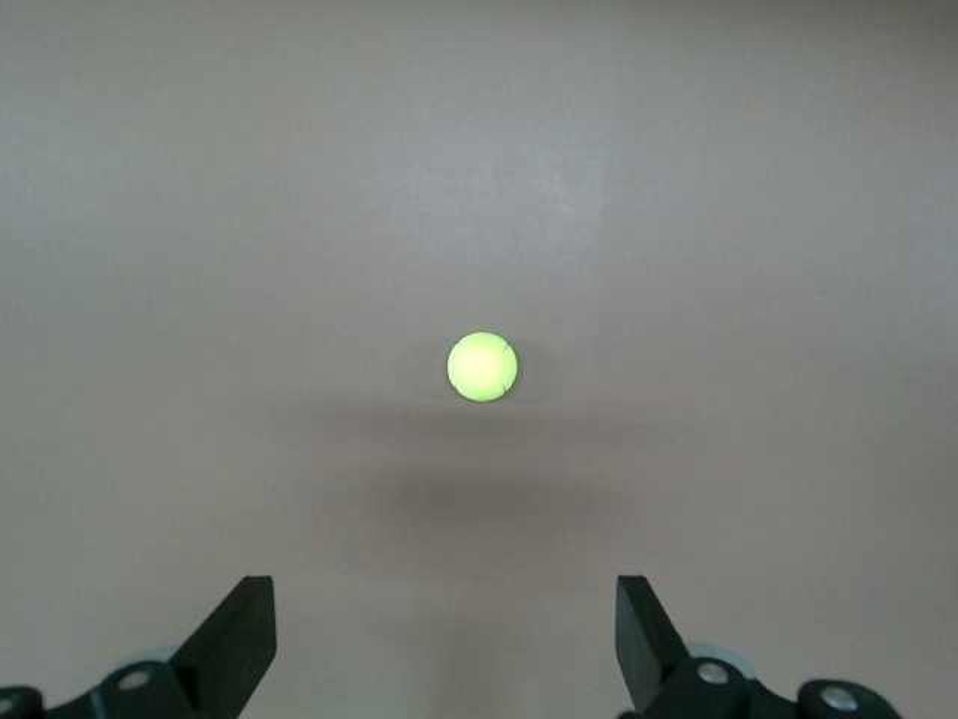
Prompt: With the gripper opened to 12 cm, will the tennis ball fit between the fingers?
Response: Yep

